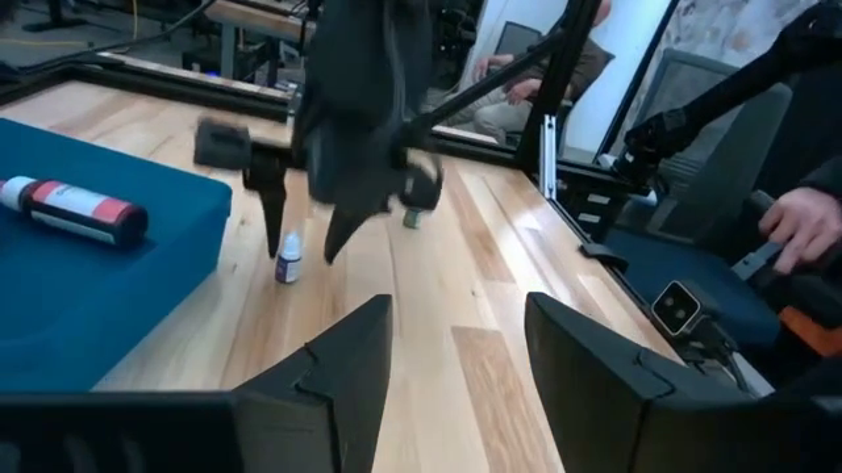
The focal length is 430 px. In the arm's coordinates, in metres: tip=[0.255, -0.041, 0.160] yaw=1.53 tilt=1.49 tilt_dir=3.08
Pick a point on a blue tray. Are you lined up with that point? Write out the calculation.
Blue tray: at (66, 294)
Spot straight below the gripper: below the picture
Gap right in the picture ≈ -0.221 m
Gap up in the picture ≈ 0.151 m
Picture right, in the arm's axes = (cos(yaw), sin(yaw)) = (cos(1.53), sin(1.53)) = (0.041, 0.999)
Picture up, in the arm's axes = (-sin(yaw), cos(yaw)) = (-0.999, 0.041)
Move = gap right × picture right + gap up × picture up = -0.221 × (0.041, 0.999) + 0.151 × (-0.999, 0.041) = (-0.160, -0.215) m
Goal = tip + move = (0.255, -0.041) + (-0.160, -0.215) = (0.095, -0.256) m
Distance to move = √((-0.160)² + (-0.215)²) = 0.268 m
Lined up (within 0.02 m)? 0.268 ≥ 0.02, so no
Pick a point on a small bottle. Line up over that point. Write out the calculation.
Small bottle: at (287, 268)
Spot straight below the gripper: below the picture
Gap right in the picture ≈ -0.092 m
Gap up in the picture ≈ 0.211 m
Picture right, in the arm's axes = (cos(yaw), sin(yaw)) = (cos(1.53), sin(1.53)) = (0.041, 0.999)
Picture up, in the arm's axes = (-sin(yaw), cos(yaw)) = (-0.999, 0.041)
Move = gap right × picture right + gap up × picture up = -0.092 × (0.041, 0.999) + 0.211 × (-0.999, 0.041) = (-0.215, -0.083) m
Goal = tip + move = (0.255, -0.041) + (-0.215, -0.083) = (0.040, -0.124) m
Distance to move = √((-0.215)² + (-0.083)²) = 0.230 m
Lined up to begin with (within 0.02 m)? 0.230 ≥ 0.02, so no
